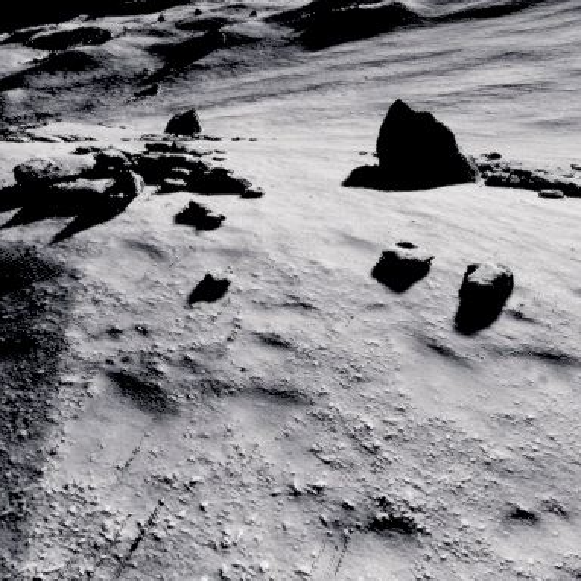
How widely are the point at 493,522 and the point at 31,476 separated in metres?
4.93

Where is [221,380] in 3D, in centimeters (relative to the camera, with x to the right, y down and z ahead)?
(-91, 123, 648)

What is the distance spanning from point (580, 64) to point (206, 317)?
67.8m

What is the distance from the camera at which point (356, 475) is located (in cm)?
518

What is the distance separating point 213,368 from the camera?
6.69 metres

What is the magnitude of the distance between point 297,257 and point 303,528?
577 cm

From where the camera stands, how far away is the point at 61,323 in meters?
7.64

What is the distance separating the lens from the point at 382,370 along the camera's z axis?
6678 mm

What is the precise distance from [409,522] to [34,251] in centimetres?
835

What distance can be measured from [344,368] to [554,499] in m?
3.00

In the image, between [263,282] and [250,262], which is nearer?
[263,282]

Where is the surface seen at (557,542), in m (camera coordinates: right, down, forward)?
(2.67, 2.52, 4.45)

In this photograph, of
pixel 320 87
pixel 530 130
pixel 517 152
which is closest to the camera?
pixel 517 152

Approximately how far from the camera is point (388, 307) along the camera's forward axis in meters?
8.11

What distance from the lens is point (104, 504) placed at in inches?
194

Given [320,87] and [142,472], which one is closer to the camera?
[142,472]

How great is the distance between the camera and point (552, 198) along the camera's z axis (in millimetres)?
15431

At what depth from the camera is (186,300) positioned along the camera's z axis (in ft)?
26.6

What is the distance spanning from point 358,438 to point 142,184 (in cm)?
846

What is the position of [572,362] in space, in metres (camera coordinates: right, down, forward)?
(4.26, 1.10, 6.98)

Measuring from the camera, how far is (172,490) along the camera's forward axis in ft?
16.6

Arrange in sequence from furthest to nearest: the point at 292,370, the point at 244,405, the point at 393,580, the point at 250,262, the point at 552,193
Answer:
the point at 552,193
the point at 250,262
the point at 292,370
the point at 244,405
the point at 393,580

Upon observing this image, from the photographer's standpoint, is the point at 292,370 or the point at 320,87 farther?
the point at 320,87
